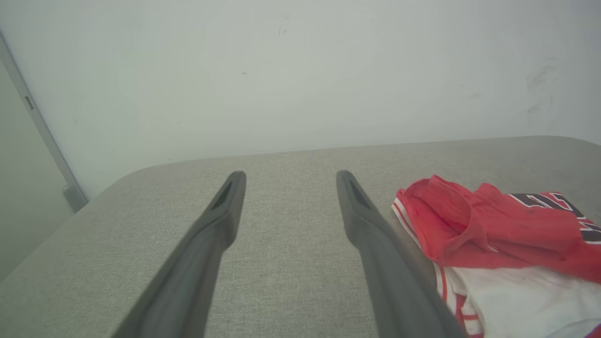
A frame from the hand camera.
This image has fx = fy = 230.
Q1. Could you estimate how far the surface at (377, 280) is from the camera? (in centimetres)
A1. 6

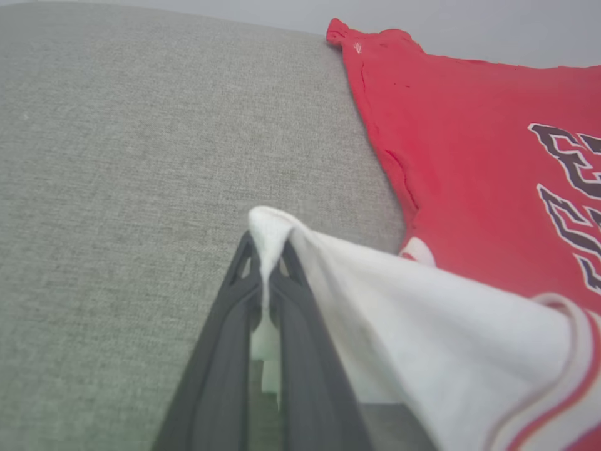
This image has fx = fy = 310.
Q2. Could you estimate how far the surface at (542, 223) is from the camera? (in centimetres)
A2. 18

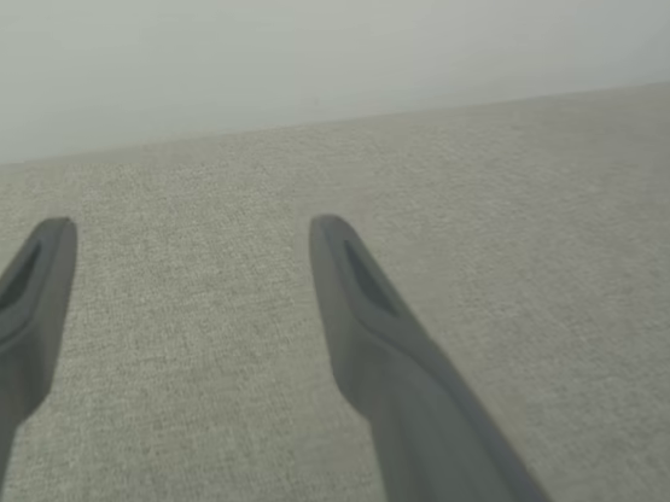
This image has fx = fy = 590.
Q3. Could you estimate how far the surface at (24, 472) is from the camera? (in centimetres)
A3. 16

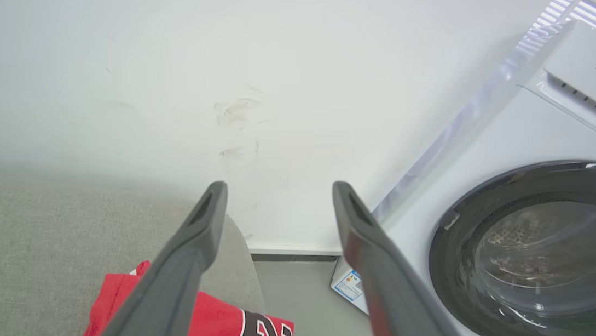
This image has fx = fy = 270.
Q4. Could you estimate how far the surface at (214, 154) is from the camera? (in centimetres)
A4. 52

